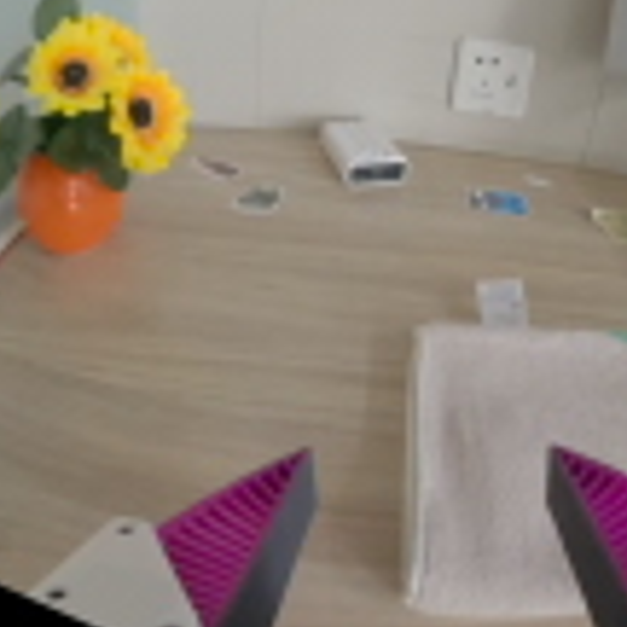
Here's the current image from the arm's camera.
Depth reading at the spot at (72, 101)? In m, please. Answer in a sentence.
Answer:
Judging by eye, the spot at (72, 101) is 0.262 meters from the camera.
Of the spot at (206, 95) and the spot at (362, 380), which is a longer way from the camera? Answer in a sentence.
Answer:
Of the spot at (206, 95) and the spot at (362, 380), the one farther from the camera is the spot at (206, 95).
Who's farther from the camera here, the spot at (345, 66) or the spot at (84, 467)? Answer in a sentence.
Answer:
Of the spot at (345, 66) and the spot at (84, 467), the camera is farther from the spot at (345, 66).
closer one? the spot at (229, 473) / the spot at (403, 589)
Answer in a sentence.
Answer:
Comparing how far the spot at (229, 473) and the spot at (403, 589) are from the camera, the nearer is the spot at (403, 589).
